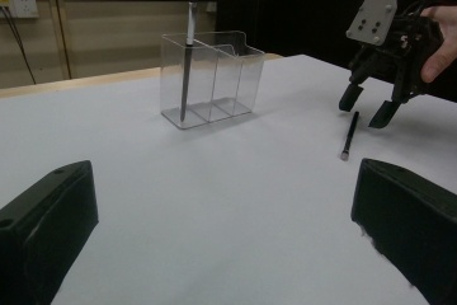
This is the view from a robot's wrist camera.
Question: Does the organizer fit in 9.8 cm of space side to side? (Y/N)
Answer: N

Question: Find the distance between the organizer and the camera. Use a full sentence.
Answer: Along the camera's viewing axis, the organizer is 33.2 cm out.

